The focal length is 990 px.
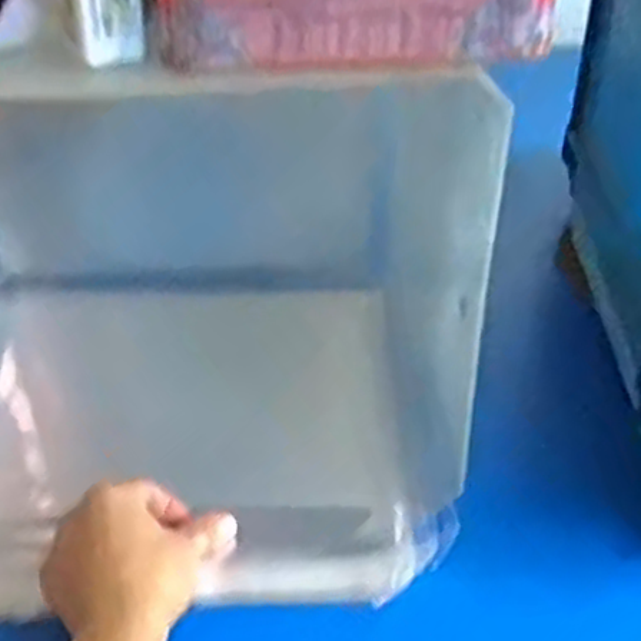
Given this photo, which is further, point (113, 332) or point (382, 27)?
point (113, 332)

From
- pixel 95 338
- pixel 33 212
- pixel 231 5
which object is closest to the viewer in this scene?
pixel 231 5

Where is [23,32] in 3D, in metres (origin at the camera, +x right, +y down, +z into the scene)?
(-0.150, -0.145, 0.509)

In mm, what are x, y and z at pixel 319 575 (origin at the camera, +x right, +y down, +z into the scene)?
(0, 152, 581)

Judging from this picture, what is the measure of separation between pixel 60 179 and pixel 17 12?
293 mm

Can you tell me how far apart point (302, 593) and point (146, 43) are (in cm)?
31.3

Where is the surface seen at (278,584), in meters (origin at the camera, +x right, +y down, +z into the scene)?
(-0.025, 0.156, 0.574)

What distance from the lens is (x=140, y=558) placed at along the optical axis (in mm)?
505

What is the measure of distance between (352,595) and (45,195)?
42.3cm

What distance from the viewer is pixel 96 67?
499 mm

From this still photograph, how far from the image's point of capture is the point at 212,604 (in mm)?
557

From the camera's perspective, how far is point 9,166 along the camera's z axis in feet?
2.556

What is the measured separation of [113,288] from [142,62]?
37.8 cm

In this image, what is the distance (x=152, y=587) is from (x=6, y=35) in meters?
0.289

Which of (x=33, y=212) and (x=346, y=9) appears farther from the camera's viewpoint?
(x=33, y=212)

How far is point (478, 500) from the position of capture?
2.004 ft

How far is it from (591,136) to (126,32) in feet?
1.685

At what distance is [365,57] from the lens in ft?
1.649

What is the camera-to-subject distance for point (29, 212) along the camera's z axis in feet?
2.647

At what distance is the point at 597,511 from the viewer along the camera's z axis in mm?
607

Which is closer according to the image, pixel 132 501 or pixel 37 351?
pixel 132 501

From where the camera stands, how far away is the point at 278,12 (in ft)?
1.584

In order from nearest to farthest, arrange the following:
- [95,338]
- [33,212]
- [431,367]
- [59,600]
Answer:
[59,600], [431,367], [33,212], [95,338]
